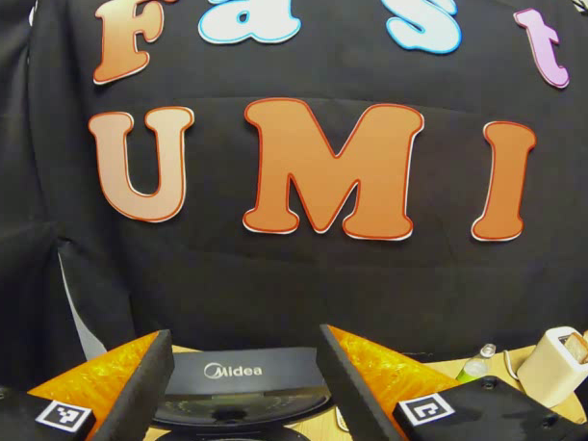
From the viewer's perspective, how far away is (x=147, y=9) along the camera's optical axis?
55.7 centimetres

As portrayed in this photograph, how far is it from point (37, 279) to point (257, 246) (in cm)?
70.3

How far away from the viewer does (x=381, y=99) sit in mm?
560

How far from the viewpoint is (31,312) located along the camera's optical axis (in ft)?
2.116

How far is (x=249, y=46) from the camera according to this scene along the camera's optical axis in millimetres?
570

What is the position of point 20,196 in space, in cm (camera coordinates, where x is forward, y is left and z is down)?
(61.8, 76.9, -6.4)

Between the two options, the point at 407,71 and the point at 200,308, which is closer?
the point at 407,71

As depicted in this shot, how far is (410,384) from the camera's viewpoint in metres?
0.093

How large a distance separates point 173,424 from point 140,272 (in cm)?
57.5

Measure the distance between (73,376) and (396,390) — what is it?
0.119 m

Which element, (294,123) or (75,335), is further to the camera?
(75,335)

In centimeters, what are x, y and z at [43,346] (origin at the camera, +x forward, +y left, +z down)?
(68.7, 78.7, 50.5)

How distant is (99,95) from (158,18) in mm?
284

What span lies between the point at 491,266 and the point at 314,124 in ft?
1.763

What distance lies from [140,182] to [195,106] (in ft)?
0.830

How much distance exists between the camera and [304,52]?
22.09 inches

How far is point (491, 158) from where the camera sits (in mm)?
562

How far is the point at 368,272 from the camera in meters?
0.647

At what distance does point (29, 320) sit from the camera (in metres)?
0.634

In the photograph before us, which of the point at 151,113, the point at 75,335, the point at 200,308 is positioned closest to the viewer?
the point at 151,113

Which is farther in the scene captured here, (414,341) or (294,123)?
(414,341)

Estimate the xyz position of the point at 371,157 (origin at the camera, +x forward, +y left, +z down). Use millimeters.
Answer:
(578, -156, -136)

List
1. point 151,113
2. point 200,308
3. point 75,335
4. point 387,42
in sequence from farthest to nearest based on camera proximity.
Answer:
point 75,335
point 200,308
point 151,113
point 387,42
